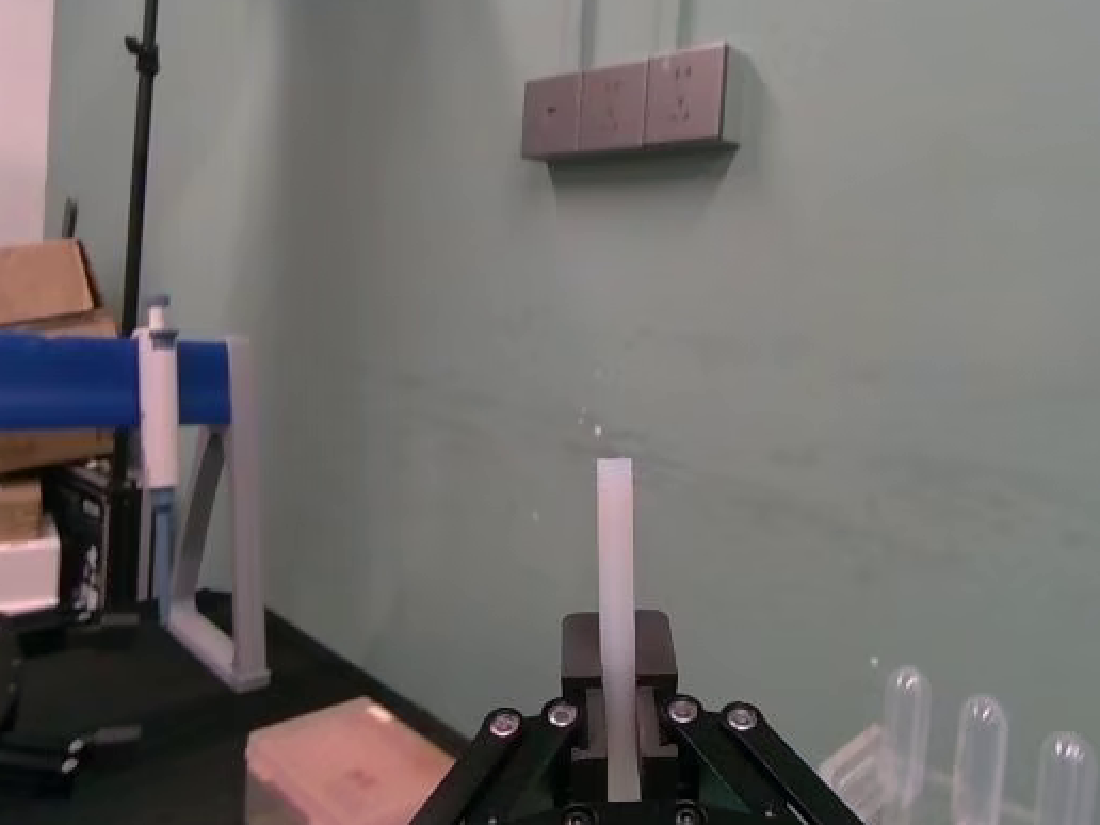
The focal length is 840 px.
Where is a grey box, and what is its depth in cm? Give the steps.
Position in the image: (553, 96)
Endpoints: (552, 77), (552, 156)
Size in pixels = 156 − 77 = 79 px
True size ≈ 8.7 cm
Distance = focal length × true size / size in pixels = 840 × 8.7 / 79 = 92.5 cm
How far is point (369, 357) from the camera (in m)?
1.212
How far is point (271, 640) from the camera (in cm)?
75.9
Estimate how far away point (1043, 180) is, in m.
0.609
